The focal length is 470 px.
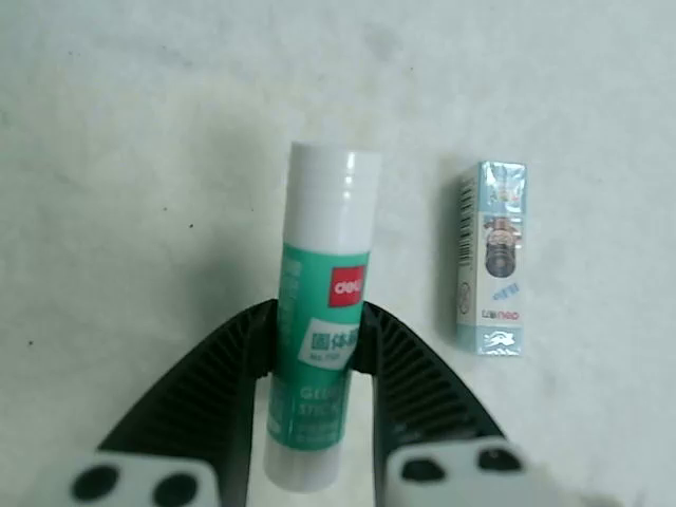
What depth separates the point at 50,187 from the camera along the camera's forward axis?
5.72 inches

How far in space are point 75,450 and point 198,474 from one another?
86 millimetres

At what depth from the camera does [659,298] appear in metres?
0.167

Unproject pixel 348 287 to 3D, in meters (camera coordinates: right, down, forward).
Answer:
(0.000, 0.008, 0.114)

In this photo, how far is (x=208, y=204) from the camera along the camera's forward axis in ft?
0.494

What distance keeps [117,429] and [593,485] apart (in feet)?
0.482

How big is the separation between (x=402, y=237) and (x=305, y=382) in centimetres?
6.2

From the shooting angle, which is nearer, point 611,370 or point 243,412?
point 243,412

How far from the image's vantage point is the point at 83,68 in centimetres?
15.1

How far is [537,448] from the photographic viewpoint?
155 millimetres

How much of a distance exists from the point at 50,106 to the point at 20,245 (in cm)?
4.4

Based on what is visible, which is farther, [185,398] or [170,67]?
[170,67]

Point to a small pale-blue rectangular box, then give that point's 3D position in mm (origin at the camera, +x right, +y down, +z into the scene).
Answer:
(491, 260), at (44, 2, 145)

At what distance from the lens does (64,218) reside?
0.475 feet

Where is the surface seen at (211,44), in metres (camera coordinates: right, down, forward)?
(-0.045, -0.069, 0.157)

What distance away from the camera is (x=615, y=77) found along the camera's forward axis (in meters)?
0.174

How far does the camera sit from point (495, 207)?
14.7 cm
